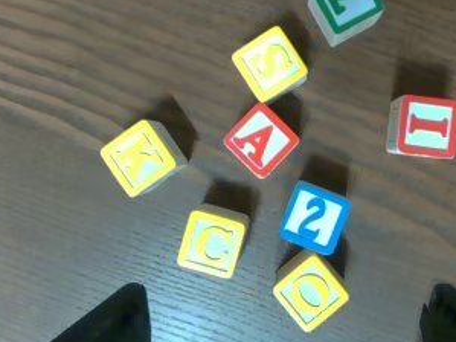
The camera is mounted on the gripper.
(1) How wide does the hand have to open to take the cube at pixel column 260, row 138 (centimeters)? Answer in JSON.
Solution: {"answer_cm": 3.0}
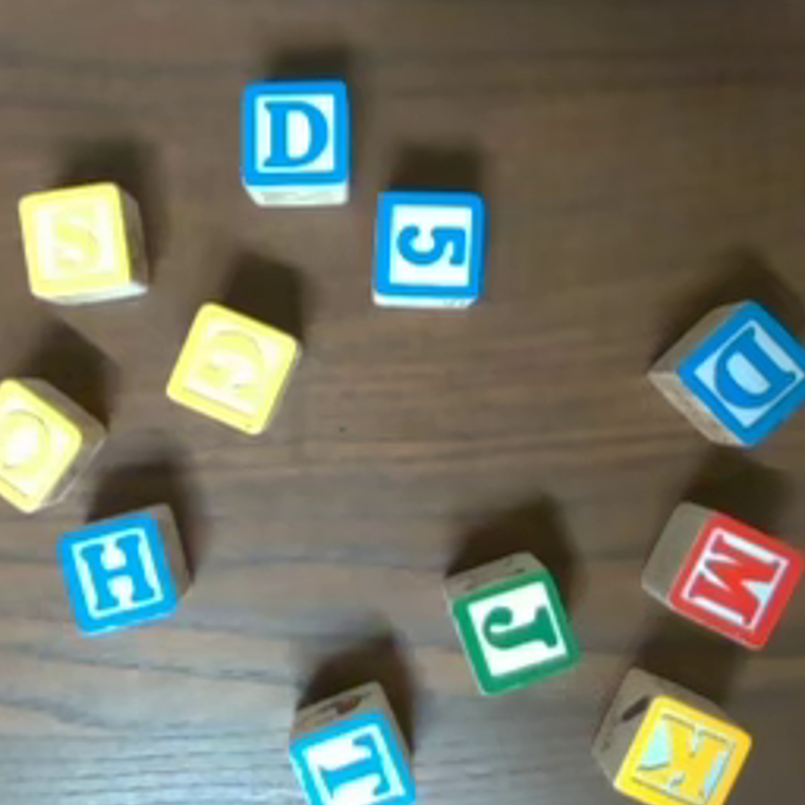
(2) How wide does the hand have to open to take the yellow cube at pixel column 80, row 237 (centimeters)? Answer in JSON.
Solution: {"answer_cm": 3.5}
